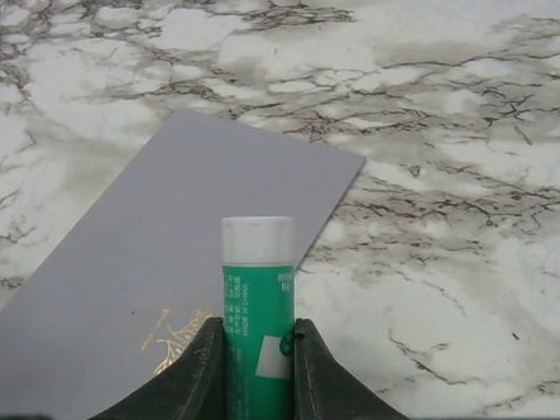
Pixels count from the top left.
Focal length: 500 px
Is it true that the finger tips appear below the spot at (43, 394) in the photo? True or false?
false
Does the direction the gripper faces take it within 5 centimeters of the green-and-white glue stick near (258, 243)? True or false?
true
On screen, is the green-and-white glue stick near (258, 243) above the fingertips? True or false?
true
